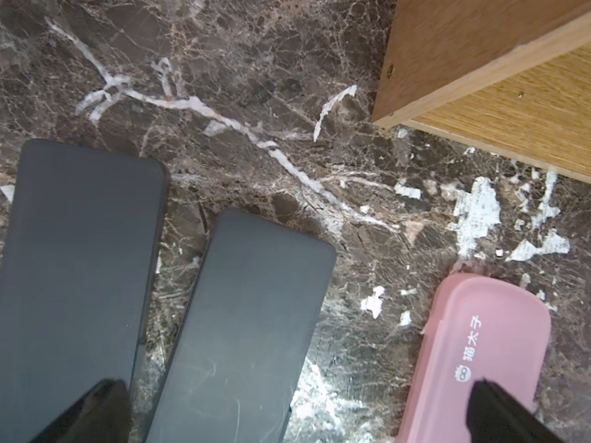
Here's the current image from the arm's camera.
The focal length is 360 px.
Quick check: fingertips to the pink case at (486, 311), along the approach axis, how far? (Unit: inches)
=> 4.1 inches
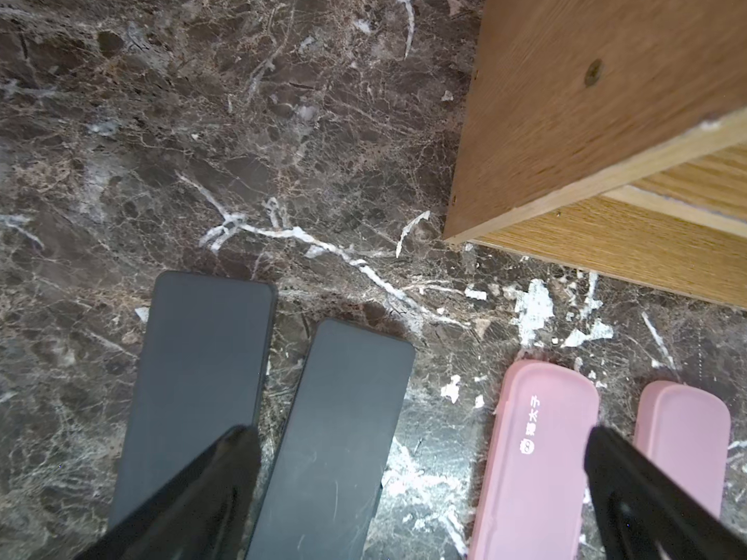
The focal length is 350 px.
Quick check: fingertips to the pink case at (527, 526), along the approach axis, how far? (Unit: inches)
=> 2.9 inches
